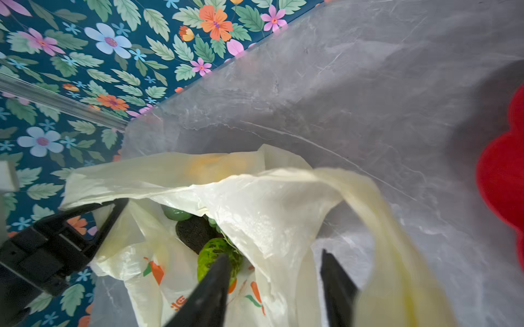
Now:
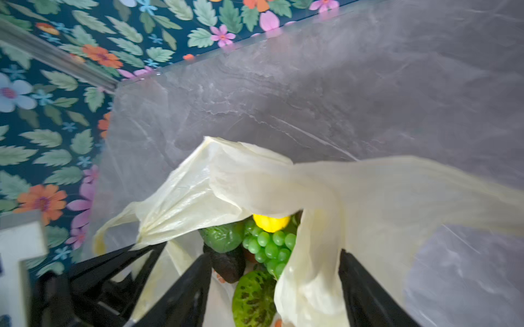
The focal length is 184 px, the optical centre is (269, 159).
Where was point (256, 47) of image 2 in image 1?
[227, 69]
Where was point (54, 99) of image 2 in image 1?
[77, 143]
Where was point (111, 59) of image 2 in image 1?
[120, 103]
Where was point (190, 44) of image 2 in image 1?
[177, 78]
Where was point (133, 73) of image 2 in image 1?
[138, 111]
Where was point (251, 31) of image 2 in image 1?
[223, 58]
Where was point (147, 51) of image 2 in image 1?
[146, 90]
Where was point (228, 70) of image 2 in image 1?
[207, 93]
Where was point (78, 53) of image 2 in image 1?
[94, 103]
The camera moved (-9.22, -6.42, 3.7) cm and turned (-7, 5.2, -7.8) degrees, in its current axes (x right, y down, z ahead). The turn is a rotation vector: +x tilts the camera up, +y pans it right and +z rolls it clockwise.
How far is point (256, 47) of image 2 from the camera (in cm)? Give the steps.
In image 1: (227, 69)
Lens distortion: small, but non-square pixels can throw off triangulation
Estimated depth ≈ 41.4 cm
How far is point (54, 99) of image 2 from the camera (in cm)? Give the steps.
In image 1: (77, 143)
Lens distortion: small
With the camera's turn undone = (77, 143) rotated by (7, -5.2, 7.8) degrees = (38, 86)
Shift in x = 38 - 54 = -16 px
Pixels from centre = 38 - 269 = -231 px
Depth = (focal length × move right - pixels from centre × move ahead) / shift = (184 × (-9.22) - (-231) × 3.7) / (-16) = (-1696.48 - (-854.7)) / (-16) = -841.78 / (-16) = 52.6 cm
